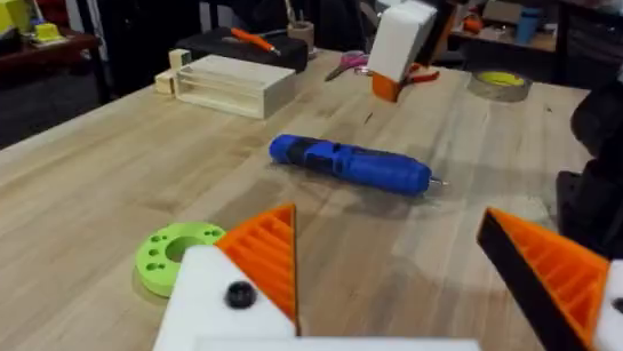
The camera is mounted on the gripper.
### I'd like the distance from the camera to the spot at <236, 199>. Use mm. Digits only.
487

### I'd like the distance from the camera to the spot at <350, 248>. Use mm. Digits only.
424

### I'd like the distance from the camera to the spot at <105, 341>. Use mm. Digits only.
317

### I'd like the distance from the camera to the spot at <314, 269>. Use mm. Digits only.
396

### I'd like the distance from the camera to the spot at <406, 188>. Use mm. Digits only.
487

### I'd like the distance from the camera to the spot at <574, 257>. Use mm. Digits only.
162

